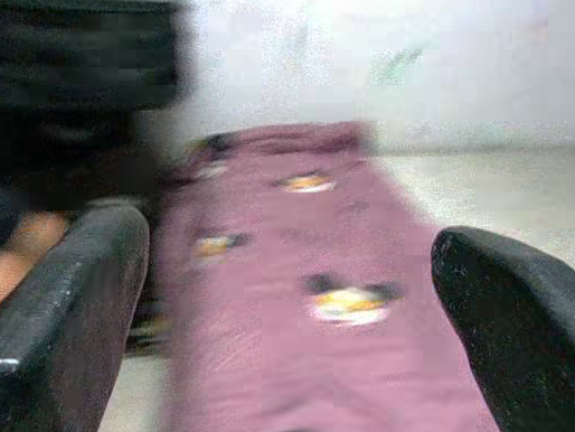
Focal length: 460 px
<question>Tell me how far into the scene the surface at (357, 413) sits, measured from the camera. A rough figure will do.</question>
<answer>53cm</answer>
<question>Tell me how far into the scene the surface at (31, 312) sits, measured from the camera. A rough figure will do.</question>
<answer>6cm</answer>
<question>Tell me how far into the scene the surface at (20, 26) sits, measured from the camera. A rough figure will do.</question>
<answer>84cm</answer>
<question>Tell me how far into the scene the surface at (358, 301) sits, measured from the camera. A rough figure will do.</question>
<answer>72cm</answer>
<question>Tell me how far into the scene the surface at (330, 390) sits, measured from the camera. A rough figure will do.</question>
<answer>56cm</answer>
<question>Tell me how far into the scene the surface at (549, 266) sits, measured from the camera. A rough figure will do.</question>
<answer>8cm</answer>
